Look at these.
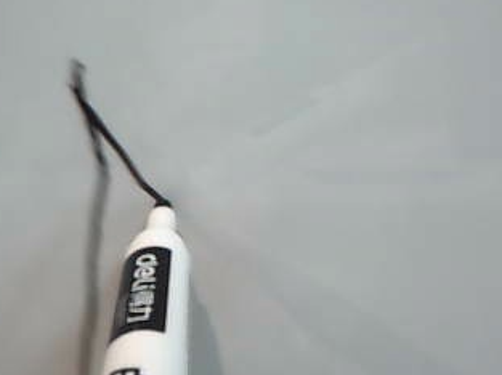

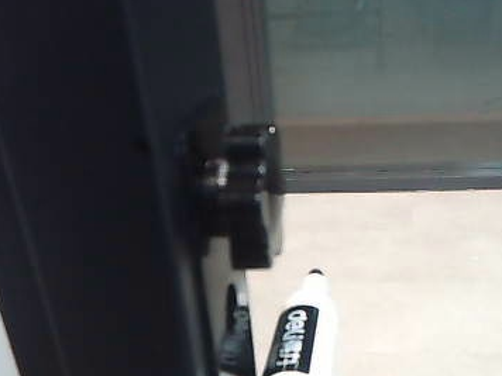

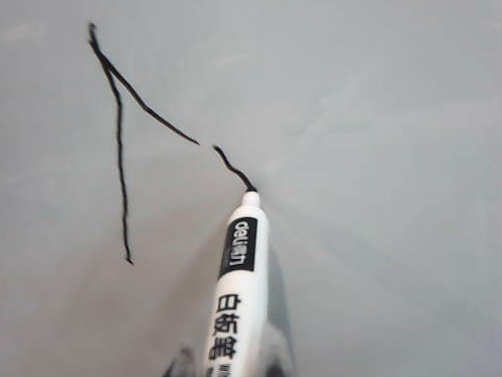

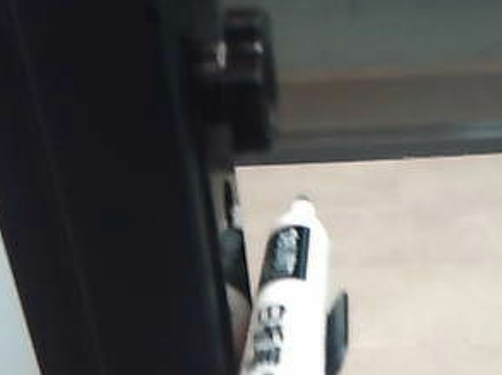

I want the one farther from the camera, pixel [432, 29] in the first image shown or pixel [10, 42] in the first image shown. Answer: pixel [10, 42] in the first image shown
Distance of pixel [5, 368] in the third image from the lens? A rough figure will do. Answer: 36 cm
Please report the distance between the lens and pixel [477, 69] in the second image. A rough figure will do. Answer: 196 cm
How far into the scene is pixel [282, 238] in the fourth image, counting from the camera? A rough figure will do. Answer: 17 cm
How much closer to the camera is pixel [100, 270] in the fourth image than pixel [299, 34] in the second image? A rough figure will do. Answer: 188 cm
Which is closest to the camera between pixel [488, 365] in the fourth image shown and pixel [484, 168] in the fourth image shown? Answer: pixel [488, 365] in the fourth image shown
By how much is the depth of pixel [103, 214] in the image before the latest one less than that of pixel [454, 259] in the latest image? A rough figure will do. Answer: 148 cm
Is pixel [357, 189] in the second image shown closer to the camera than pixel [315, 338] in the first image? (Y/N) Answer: N
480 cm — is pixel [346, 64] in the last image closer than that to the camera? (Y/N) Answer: Y
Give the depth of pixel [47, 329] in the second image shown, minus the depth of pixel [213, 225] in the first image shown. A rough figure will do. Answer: -9 cm
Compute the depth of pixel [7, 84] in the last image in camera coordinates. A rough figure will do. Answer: 11 cm
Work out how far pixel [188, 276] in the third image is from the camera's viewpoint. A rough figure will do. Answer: 23 cm
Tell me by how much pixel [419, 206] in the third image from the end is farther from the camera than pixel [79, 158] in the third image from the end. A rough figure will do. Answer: 196 cm
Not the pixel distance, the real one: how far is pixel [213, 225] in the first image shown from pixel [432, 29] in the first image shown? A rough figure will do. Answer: 7 cm
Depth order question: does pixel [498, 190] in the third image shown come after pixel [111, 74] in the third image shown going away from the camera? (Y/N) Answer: N
